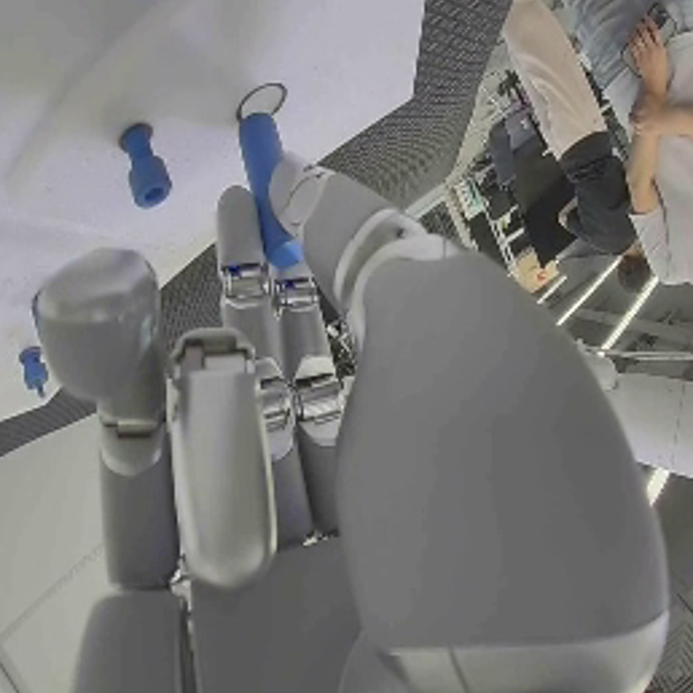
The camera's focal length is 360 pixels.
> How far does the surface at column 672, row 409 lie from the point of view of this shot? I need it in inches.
12.1 inches.
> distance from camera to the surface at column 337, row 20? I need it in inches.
4.6 inches.
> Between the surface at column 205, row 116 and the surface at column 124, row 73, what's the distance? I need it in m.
0.042 metres.
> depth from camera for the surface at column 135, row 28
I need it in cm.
7.1 centimetres.
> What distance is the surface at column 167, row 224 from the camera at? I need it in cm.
17.4 centimetres.
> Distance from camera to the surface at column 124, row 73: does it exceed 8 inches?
No.
